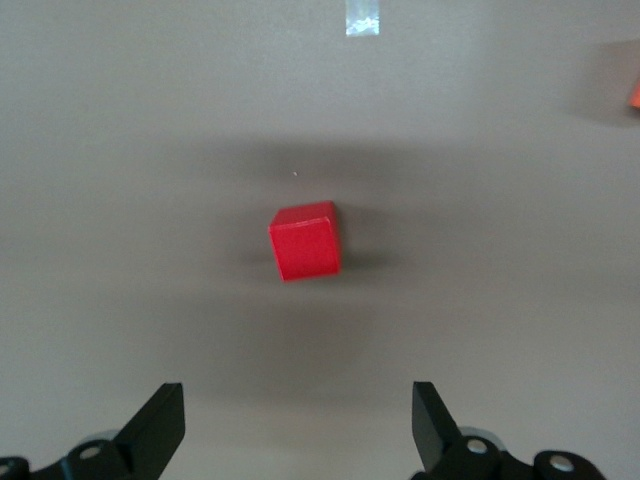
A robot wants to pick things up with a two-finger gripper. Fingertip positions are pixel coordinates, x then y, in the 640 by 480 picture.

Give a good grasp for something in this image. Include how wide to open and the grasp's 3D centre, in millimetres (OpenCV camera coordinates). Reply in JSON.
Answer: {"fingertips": [[268, 244], [349, 230]], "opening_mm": 71, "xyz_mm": [-12, -6, 330]}

